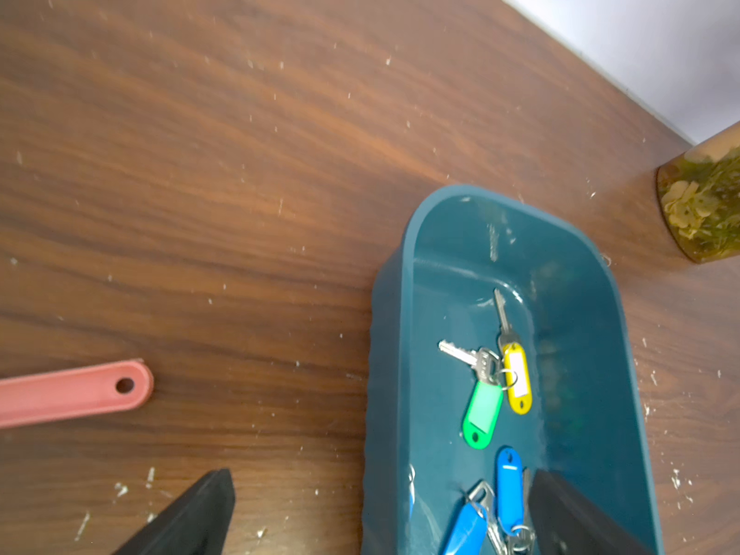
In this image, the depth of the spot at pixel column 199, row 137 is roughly 18.4 centimeters.
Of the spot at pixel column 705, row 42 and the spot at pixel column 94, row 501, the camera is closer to the spot at pixel column 94, row 501.
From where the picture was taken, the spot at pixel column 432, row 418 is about 19.3 centimeters away.
